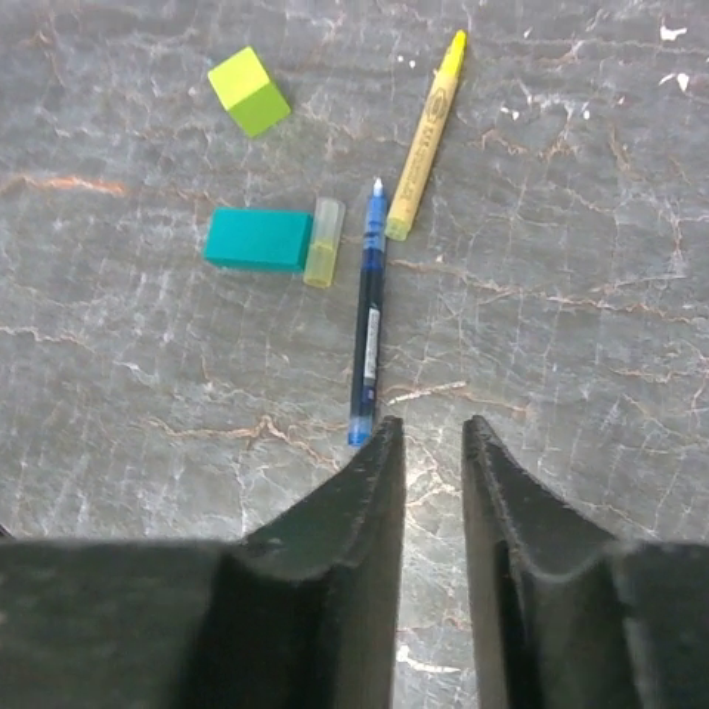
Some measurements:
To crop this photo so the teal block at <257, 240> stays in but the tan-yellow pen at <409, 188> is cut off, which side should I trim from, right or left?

right

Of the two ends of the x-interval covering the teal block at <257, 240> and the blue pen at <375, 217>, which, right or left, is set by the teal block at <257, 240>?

left

